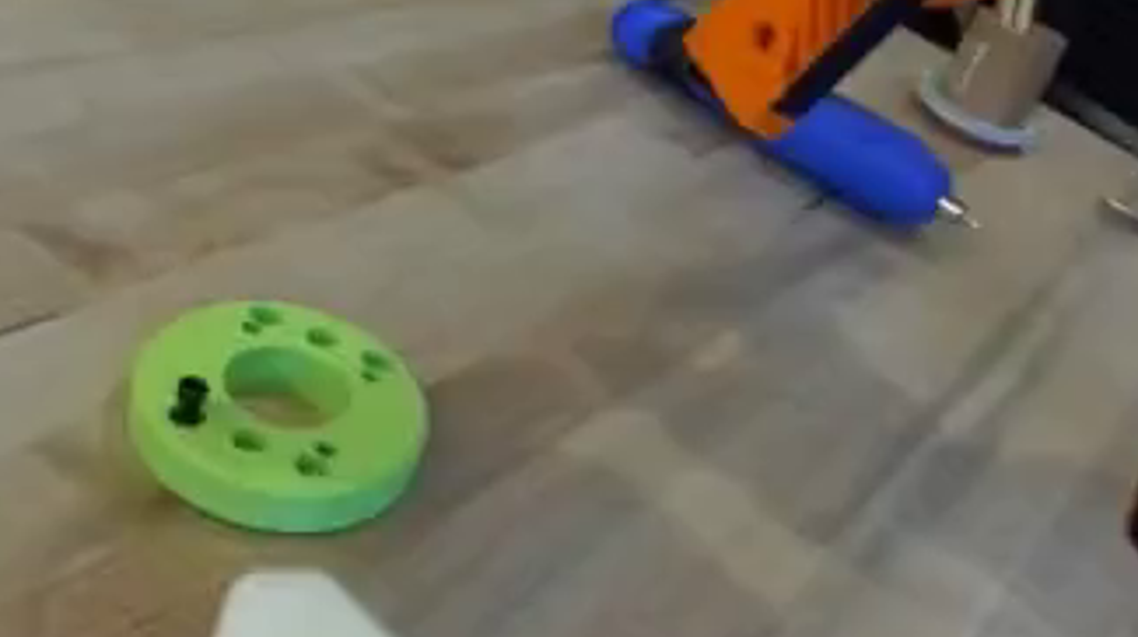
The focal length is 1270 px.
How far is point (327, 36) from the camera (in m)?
0.625
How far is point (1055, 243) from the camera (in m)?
0.716
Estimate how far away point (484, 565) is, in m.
0.381
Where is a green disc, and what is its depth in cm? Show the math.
Pixel: (278, 421)
Edge pixels: (131, 416), (425, 416)
Span in pixels = 425 - 131 = 294 px
Physical span ≈ 8.6 cm
Distance from the camera = focal length * physical span / span in pixels = 1270 * 8.6 / 294 = 37.1 cm
